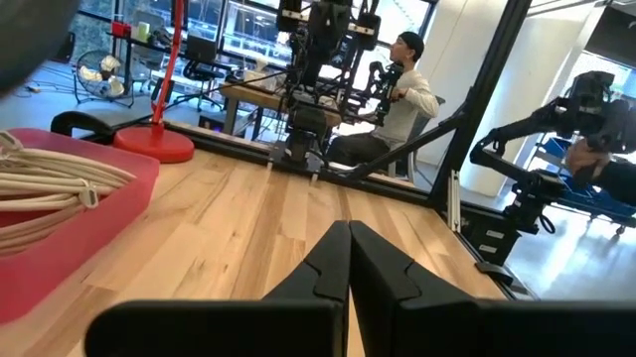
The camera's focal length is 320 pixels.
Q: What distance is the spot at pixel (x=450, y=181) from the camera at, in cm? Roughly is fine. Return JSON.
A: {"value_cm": 76}
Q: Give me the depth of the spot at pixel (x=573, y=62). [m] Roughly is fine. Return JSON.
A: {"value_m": 3.84}
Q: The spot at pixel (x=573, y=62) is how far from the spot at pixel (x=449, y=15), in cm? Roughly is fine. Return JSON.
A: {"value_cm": 159}
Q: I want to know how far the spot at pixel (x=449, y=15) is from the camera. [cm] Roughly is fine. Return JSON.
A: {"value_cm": 418}
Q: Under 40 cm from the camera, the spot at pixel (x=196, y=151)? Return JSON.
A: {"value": false}
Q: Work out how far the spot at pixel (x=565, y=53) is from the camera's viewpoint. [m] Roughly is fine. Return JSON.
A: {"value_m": 3.83}
